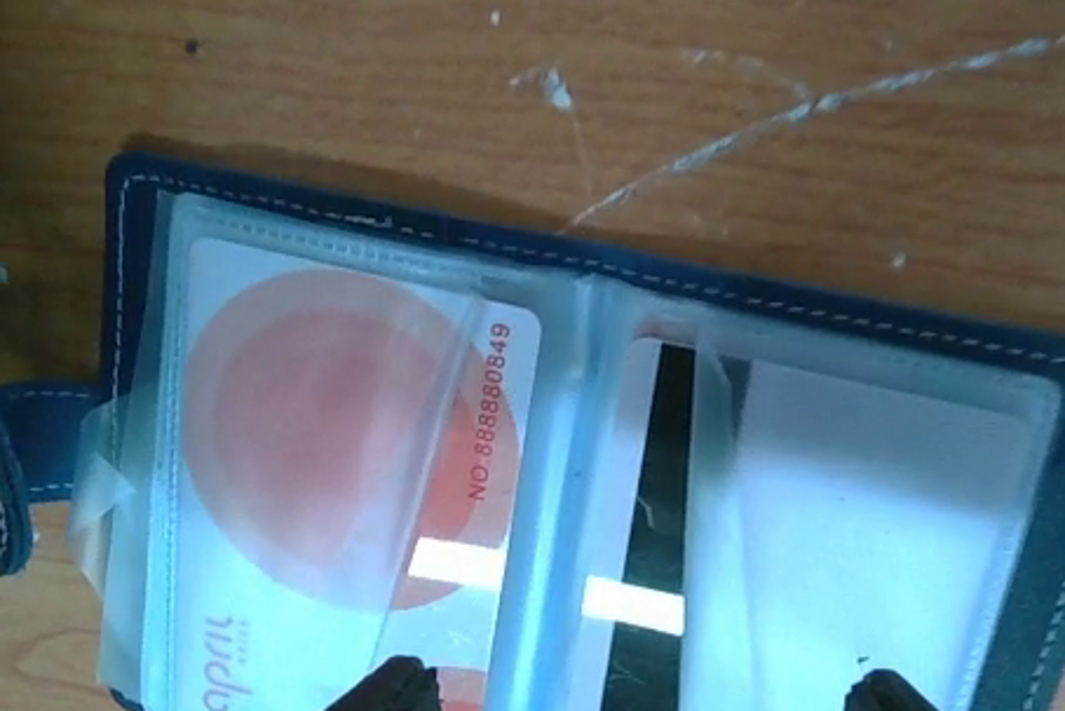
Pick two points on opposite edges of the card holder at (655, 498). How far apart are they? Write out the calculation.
Actual span ≈ 16.1 cm
Edges: (78, 467), (1064, 659)
Span in pixels = sqrt((1064 - 78)^2 + (659 - 467)^2) = 1005 px
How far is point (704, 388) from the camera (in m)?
0.13
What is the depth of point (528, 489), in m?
0.14
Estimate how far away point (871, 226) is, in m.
0.13
